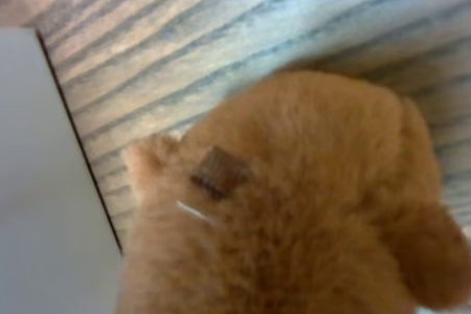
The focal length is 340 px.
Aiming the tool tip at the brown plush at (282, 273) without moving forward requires 0 cm to the right and 3 cm up.
